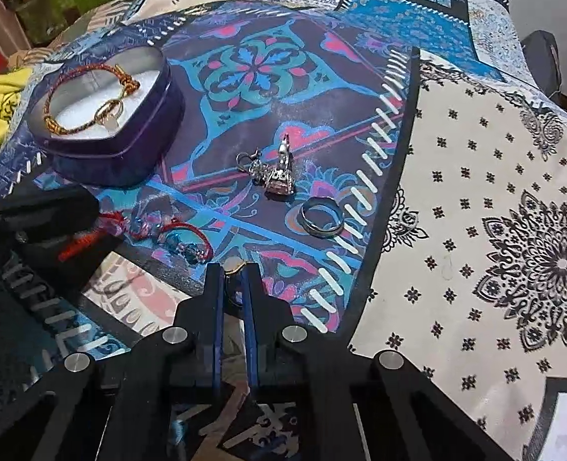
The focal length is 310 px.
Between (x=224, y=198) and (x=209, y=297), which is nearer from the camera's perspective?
(x=209, y=297)

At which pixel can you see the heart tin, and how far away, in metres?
[136,146], 0.136 metres

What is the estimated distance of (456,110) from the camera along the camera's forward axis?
0.545ft

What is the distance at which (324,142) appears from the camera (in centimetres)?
16.4

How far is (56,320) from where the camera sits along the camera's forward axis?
10.6 centimetres

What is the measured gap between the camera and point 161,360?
67mm

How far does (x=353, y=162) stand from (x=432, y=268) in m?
0.069

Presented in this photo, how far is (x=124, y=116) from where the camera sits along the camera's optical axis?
145 millimetres

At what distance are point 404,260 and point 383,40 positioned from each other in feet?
0.587

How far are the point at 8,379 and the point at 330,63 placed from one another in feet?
0.828

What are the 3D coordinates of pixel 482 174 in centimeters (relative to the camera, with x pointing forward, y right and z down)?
(15.7, 12.1, -2.9)

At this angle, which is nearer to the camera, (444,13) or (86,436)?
(86,436)

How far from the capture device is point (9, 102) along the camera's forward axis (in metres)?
0.324

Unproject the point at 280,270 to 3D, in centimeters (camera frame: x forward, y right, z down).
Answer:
(13.2, -0.1, 1.7)

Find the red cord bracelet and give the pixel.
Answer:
(181, 240)

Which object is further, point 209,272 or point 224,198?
point 224,198

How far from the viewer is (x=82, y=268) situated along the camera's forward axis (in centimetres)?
12.3

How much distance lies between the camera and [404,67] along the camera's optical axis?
0.604 ft

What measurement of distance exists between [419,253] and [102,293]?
0.147m
